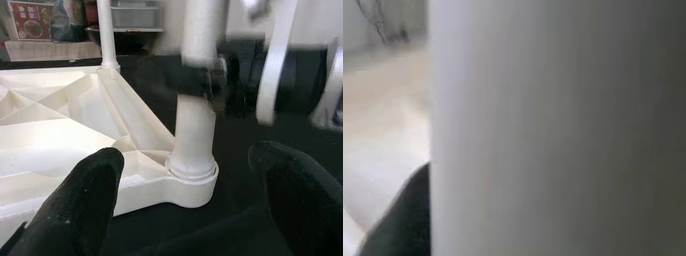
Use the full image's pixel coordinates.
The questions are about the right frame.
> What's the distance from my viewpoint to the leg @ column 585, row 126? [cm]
4.6 cm
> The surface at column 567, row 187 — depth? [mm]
50 mm
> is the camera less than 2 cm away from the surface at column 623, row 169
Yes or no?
no
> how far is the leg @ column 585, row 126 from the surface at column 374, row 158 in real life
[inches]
9.7 in
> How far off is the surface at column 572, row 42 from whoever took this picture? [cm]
4.4 cm
